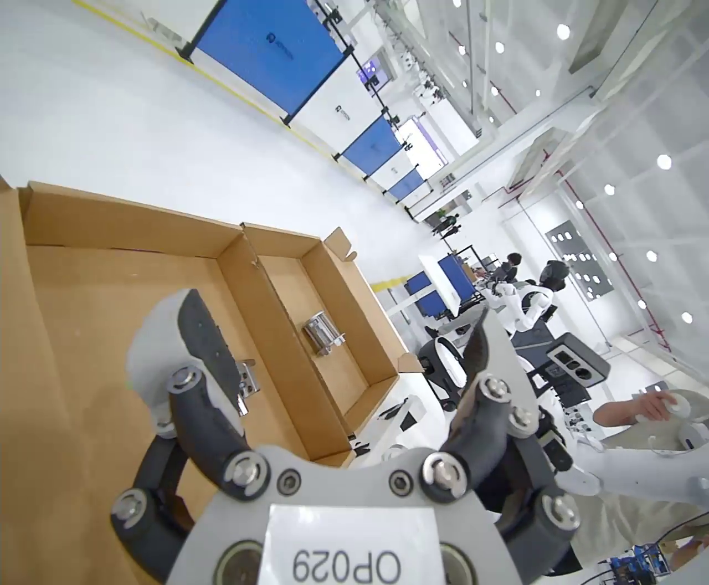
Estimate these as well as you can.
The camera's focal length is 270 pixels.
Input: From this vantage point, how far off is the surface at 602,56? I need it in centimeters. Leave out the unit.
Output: 336
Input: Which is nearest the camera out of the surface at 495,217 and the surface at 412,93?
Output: surface at 412,93
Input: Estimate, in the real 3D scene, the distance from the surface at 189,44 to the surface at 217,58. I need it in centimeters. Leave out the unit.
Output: 27
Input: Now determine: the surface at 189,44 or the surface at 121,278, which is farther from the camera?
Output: surface at 189,44
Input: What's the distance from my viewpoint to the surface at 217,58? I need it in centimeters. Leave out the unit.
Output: 223
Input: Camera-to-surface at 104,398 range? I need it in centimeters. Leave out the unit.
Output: 20
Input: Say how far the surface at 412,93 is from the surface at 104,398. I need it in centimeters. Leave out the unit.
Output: 721
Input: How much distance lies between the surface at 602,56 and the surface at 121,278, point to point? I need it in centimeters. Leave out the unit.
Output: 622
